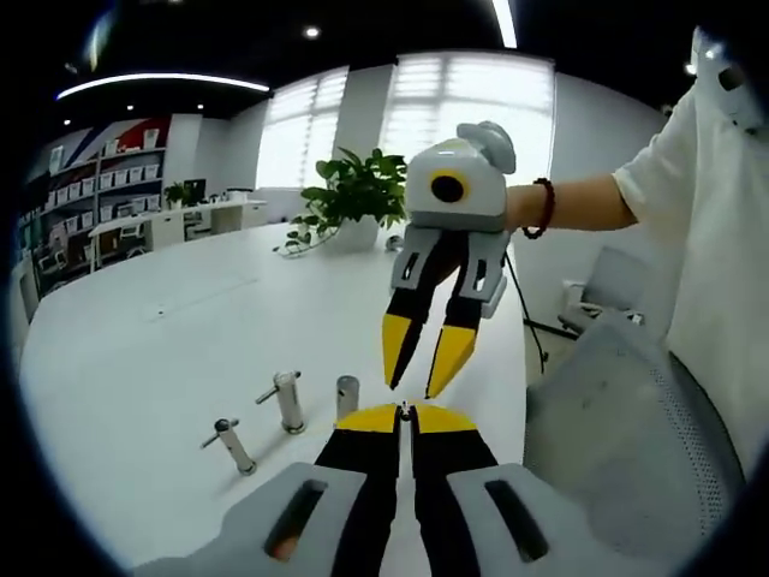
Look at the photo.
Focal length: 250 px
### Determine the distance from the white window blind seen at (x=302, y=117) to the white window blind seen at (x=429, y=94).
Roughly 200.3cm.

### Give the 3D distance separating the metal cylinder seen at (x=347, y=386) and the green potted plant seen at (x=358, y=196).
Roughly 70.3cm.

